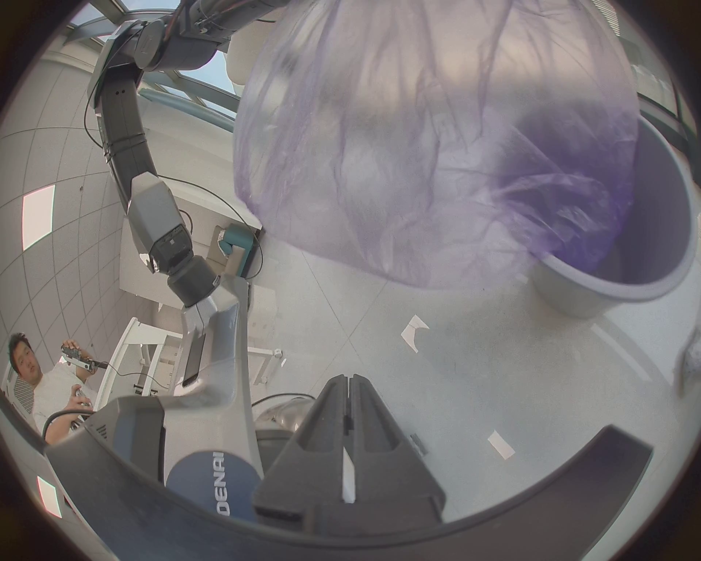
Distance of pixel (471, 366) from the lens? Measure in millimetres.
roughly 308 mm
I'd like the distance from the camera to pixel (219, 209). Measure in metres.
roughly 2.957 m
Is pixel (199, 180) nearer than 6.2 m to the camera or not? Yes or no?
yes
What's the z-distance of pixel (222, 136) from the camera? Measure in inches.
roughly 94.9 in
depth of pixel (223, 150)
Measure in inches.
roughly 101.2 in
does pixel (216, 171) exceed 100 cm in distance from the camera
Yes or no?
yes
